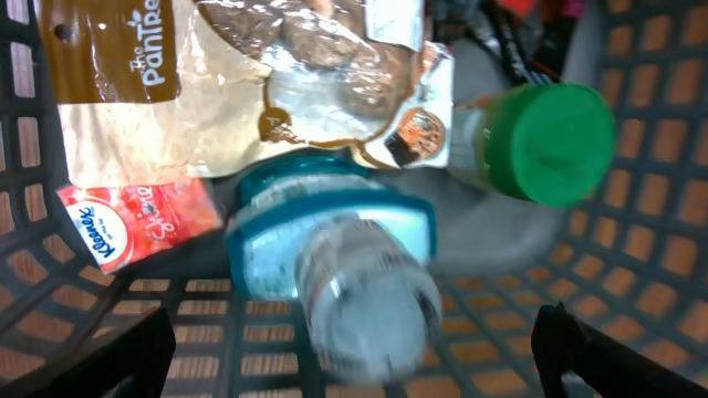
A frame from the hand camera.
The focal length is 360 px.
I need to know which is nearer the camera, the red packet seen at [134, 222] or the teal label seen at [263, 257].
the teal label
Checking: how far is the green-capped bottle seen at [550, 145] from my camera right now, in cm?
18.6 cm
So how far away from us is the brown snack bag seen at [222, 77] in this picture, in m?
0.188 m
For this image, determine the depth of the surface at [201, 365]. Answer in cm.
15.9 cm
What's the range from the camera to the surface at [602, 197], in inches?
10.2 in
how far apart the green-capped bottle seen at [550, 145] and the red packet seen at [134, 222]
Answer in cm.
22.7 cm
